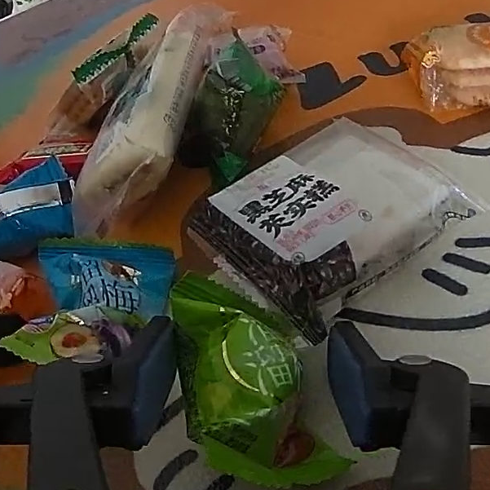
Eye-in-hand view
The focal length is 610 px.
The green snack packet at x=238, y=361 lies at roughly 12.5cm from the camera.
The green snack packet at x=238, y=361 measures 2.7cm across.
